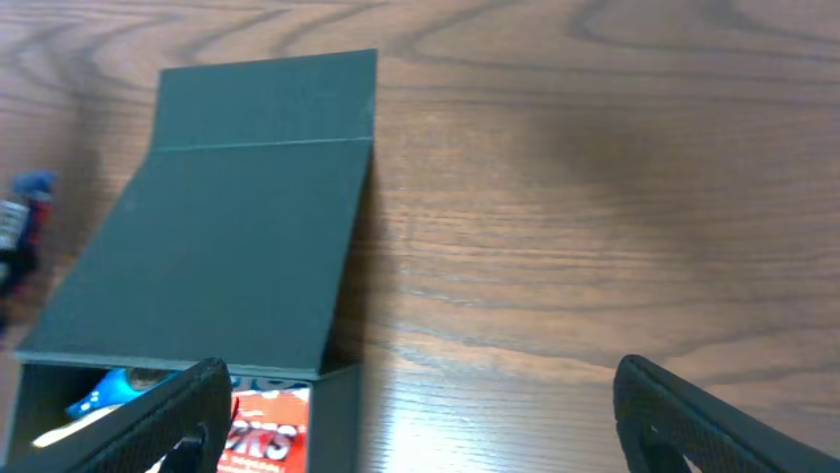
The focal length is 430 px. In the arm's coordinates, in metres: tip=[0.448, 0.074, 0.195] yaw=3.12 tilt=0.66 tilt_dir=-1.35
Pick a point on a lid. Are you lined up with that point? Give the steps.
Lid: pixel (202, 280)
Going straight down, the gripper lands at: (471, 346)
Gap right in the image ≈ -0.165 m
Gap up in the image ≈ 0.040 m
Image right, in the arm's axes = (cos(yaw), sin(yaw)) = (cos(3.12), sin(3.12)) = (-1.000, 0.022)
Image up, in the arm's axes = (-sin(yaw), cos(yaw)) = (-0.022, -1.000)
Move = gap right × image right + gap up × image up = -0.165 × (-1.000, 0.022) + 0.040 × (-0.022, -1.000) = (0.164, -0.044) m
Target = tip + move = (0.448, 0.074) + (0.164, -0.044) = (0.612, 0.030) m
Distance to move = √(0.164² + (-0.044)²) = 0.170 m
Lined up (within 0.02 m)? 0.170 ≥ 0.02, so no
